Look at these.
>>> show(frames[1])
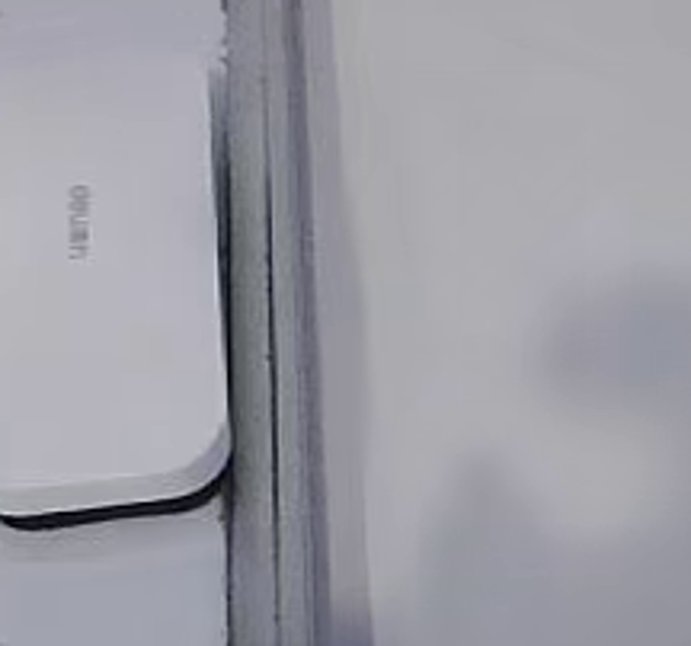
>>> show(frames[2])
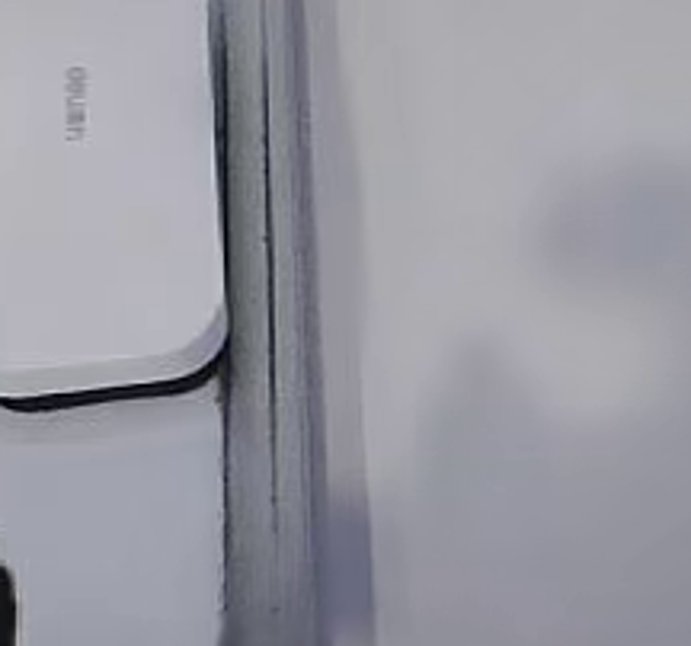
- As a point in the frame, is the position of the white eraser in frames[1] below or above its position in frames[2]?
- below
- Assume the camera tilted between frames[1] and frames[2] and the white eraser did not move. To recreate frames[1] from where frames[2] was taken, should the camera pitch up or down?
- up
